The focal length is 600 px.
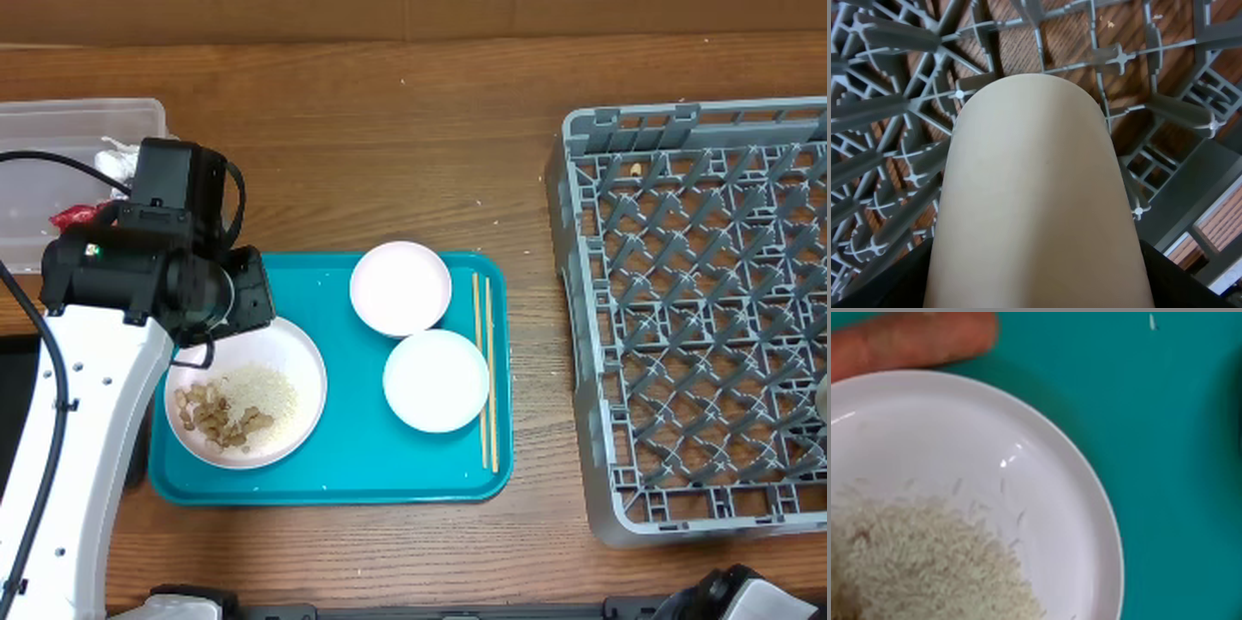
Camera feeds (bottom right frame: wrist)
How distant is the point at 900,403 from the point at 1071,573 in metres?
0.11

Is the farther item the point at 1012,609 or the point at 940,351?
the point at 1012,609

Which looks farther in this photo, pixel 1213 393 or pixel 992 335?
pixel 1213 393

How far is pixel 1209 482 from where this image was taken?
0.29 meters

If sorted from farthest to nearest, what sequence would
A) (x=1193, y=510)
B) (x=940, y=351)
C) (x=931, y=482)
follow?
(x=1193, y=510)
(x=931, y=482)
(x=940, y=351)

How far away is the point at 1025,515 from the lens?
10.87 inches

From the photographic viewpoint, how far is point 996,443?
0.884 feet

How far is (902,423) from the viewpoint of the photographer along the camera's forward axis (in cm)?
26.5

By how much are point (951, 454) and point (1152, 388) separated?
9.8cm

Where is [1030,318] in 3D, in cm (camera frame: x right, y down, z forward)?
(-0.2, -6.5, 27.5)

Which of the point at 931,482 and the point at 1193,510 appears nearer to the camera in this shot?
the point at 931,482

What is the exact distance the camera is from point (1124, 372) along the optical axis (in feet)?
0.92

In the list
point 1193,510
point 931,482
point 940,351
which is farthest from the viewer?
point 1193,510

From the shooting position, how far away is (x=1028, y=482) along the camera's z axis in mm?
274

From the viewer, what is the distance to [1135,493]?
0.29 m

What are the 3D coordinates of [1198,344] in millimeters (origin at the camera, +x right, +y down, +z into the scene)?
(75, -56, 284)

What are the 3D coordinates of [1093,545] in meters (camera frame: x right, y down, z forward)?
(0.026, 0.037, 0.274)

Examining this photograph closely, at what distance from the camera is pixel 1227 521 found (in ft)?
0.96

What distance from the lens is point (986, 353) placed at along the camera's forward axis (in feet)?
0.90

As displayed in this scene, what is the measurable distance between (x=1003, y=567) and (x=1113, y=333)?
11.8 centimetres

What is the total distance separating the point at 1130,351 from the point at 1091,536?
0.284ft

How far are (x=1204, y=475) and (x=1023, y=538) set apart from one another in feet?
0.30

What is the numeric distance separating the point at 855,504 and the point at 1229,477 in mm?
176
